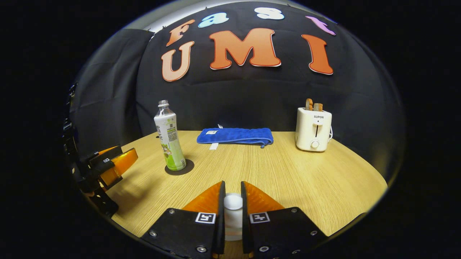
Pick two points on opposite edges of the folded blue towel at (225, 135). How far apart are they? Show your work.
Actual size ≈ 35.1 cm
Edge pixels: (199, 134), (273, 138)
Apparent size = √((273 − 199)² + (138 − 134)²) = 74 px
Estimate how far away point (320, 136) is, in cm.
32.6
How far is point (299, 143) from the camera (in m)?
0.391
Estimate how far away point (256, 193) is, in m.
0.108
